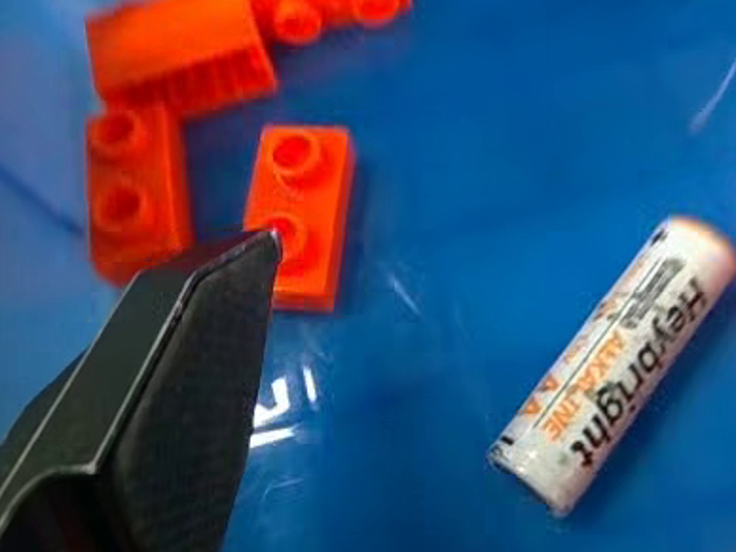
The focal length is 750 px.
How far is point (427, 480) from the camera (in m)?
0.119
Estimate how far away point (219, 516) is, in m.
0.074
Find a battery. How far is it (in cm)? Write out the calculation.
Pixel: (615, 361)
Edge pixels: (527, 484), (715, 230)
Apparent size = sqrt((715 - 527)^2 + (484 - 230)^2) = 316 px
Physical size: about 5.2 cm
Depth = focal length * physical size / apparent size = 750 * 5.2 / 316 = 12.3 cm
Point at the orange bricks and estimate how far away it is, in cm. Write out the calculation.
Pixel: (302, 211)
Edge pixels: (245, 209), (346, 223)
Apparent size = sqrt((346 - 245)^2 + (223 - 209)^2) = 102 px
Physical size: about 1.8 cm
Depth = focal length * physical size / apparent size = 750 * 1.8 / 102 = 13.2 cm
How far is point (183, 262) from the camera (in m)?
0.081
